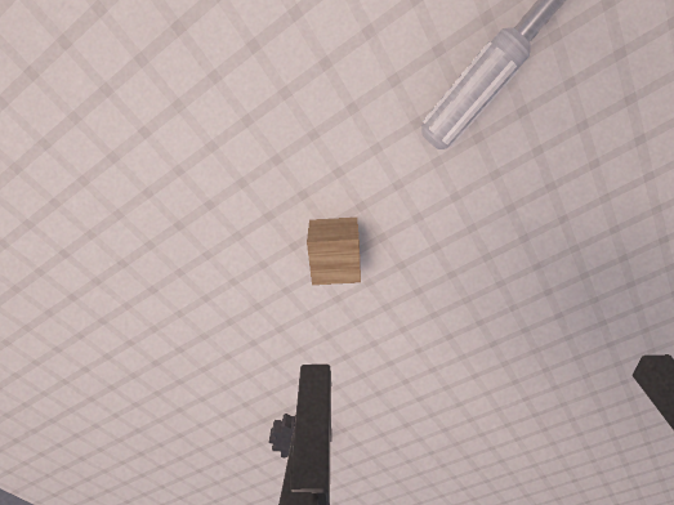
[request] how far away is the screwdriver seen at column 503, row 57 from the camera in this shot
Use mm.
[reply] around 200 millimetres
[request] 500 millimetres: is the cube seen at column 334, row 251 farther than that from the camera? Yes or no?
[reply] no
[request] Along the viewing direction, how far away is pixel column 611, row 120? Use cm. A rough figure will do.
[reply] around 23 centimetres
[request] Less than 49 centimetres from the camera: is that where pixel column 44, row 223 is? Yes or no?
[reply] yes
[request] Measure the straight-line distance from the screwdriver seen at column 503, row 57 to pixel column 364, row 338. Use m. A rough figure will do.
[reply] around 0.19 metres
